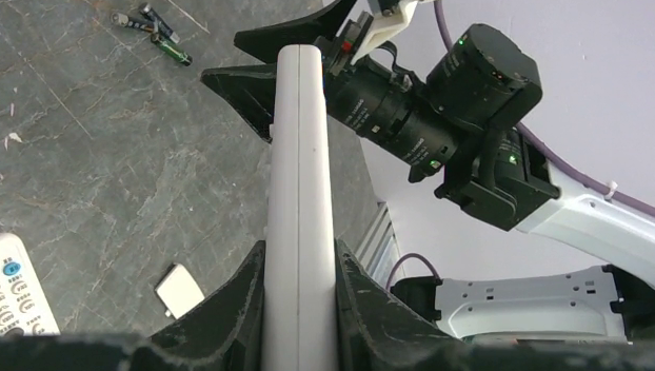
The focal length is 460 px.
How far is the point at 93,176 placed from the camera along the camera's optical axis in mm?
318

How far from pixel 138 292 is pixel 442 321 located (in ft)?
1.219

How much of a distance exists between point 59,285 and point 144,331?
8.0 cm

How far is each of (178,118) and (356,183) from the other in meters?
0.425

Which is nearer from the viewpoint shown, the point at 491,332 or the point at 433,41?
the point at 491,332

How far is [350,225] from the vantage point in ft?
2.432

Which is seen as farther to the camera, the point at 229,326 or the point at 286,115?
the point at 286,115

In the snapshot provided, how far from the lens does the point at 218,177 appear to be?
17.60 inches

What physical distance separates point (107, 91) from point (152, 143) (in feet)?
0.179

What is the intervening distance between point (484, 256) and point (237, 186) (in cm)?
59.1

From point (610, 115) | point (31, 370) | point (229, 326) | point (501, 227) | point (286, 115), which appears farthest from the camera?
point (610, 115)

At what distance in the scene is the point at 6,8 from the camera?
0.276m

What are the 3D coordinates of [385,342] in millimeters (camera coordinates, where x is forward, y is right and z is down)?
(70, 9, 24)

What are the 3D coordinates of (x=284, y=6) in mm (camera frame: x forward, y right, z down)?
(629, -60, -247)

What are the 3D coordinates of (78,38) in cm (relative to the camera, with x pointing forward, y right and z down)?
(32.1, -18.1, -10.6)

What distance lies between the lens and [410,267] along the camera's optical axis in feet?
3.134

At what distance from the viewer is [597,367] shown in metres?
0.033

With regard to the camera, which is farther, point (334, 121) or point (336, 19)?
point (334, 121)

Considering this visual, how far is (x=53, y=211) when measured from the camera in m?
0.287

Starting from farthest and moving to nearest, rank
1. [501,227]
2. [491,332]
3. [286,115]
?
[491,332] → [501,227] → [286,115]

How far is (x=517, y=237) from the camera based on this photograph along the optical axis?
85.5cm

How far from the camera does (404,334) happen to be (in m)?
0.074

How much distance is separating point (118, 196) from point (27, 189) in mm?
68
